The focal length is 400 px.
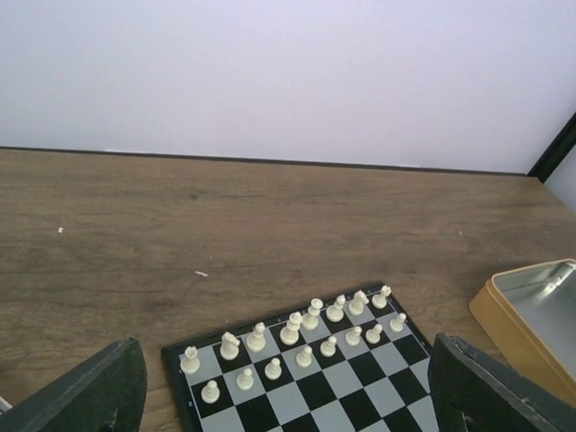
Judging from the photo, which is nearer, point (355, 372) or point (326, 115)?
point (355, 372)

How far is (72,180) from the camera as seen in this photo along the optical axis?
548 millimetres

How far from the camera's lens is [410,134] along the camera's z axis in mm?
752

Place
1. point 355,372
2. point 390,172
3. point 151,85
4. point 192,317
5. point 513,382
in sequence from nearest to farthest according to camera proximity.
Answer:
point 513,382, point 355,372, point 192,317, point 151,85, point 390,172

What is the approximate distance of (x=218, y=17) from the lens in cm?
53.6

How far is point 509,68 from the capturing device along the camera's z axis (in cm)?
69.8

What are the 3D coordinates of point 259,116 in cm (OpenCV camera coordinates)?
(-4.8, -16.4, 65.5)

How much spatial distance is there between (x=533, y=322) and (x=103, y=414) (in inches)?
23.57

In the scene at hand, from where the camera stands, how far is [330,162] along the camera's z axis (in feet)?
2.48

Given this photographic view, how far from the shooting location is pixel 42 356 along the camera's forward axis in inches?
14.41

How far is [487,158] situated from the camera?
33.31 inches

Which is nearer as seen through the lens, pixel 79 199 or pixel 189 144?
pixel 79 199

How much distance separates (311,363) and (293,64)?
0.43 meters

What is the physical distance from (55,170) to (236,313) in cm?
34.3

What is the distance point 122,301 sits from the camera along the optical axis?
42.7 centimetres

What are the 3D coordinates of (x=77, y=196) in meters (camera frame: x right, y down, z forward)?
(-0.284, -0.027, 0.529)

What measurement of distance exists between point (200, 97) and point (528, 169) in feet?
2.44

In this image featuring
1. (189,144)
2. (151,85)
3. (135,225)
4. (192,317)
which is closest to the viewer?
(192,317)

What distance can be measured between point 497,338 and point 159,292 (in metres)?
0.41

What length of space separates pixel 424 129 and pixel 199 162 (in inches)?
16.73

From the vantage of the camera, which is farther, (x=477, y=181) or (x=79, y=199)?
(x=477, y=181)

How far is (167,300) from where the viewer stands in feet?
1.44

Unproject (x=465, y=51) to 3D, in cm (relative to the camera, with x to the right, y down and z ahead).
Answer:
(29.5, -27.3, 65.6)
